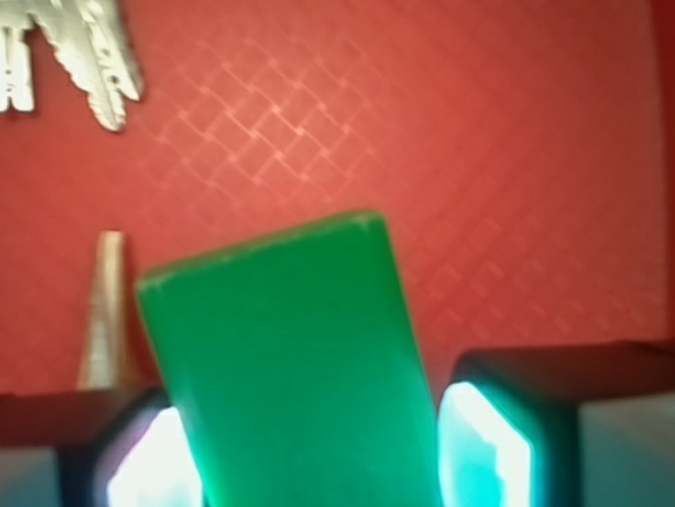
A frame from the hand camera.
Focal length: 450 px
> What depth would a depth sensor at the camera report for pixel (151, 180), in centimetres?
11.2 cm
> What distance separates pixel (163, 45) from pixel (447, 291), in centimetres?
9.6 cm
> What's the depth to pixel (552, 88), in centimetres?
12.0 cm
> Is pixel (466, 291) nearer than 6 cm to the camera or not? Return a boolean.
false
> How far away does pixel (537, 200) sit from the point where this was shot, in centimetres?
12.1 cm
